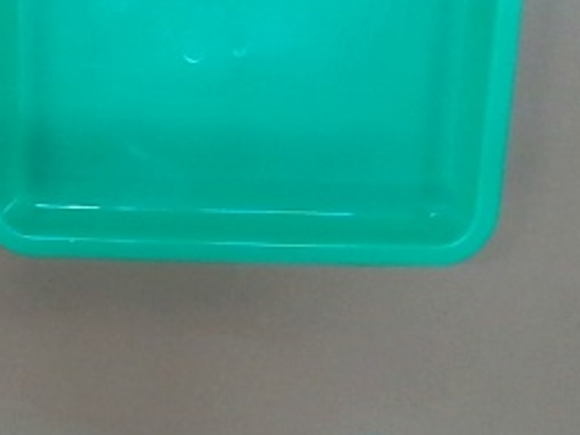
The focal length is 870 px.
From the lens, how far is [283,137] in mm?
582

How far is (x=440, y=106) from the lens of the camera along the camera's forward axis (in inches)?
23.10

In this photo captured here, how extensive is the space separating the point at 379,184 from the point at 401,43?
0.095m

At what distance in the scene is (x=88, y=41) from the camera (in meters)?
0.544

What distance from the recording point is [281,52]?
0.562m

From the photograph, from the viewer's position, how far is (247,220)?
58.8cm

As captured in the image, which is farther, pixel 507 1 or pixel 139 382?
pixel 139 382

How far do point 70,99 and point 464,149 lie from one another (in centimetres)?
25.8

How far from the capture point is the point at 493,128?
570mm

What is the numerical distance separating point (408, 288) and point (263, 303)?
100 millimetres

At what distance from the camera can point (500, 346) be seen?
0.650m

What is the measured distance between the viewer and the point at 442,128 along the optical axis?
59.1 centimetres

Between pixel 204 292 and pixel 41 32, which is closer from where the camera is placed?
pixel 41 32

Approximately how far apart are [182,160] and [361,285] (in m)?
0.152

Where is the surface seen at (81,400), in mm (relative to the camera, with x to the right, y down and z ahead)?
(-149, 130, 619)

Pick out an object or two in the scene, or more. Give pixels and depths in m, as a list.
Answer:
- green tray [7,30]: 0.515 m

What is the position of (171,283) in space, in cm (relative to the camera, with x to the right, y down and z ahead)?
(-8.2, 4.5, 60.0)
